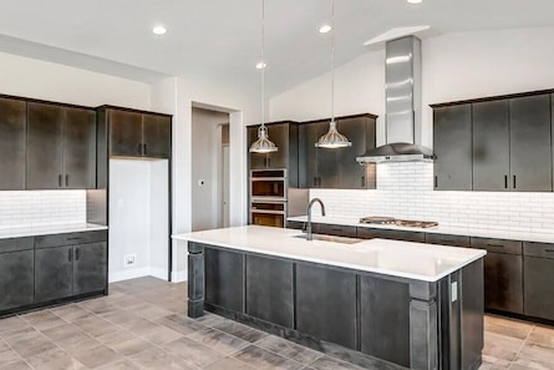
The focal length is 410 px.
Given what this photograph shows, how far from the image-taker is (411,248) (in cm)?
370

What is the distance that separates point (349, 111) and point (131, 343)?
4.59 metres

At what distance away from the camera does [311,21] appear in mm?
5068

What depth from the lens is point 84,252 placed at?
16.9 feet

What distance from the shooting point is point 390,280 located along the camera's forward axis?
321 cm

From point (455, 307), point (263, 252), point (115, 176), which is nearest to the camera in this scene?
point (455, 307)

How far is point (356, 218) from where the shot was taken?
646 centimetres

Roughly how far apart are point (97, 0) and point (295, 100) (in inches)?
157

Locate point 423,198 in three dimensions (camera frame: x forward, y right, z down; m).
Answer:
(5.86, 2.06, 0.19)

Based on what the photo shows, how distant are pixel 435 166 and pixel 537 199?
3.91ft

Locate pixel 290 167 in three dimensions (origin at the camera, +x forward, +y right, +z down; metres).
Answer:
(6.70, 0.22, -0.29)

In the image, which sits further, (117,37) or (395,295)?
(117,37)

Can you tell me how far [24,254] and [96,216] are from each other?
1079 millimetres

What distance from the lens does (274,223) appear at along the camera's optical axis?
686cm

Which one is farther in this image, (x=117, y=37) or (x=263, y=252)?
(x=117, y=37)

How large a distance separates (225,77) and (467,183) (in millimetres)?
3827

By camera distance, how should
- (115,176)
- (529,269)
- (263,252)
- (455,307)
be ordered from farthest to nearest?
1. (115,176)
2. (529,269)
3. (263,252)
4. (455,307)

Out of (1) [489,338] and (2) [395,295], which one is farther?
(1) [489,338]

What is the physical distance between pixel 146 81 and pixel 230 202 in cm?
243

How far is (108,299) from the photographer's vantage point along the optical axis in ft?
17.3

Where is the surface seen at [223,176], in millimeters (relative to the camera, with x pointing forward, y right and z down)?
(8311, -1087, -179)

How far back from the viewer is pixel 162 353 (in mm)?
3672

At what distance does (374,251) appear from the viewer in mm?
3545
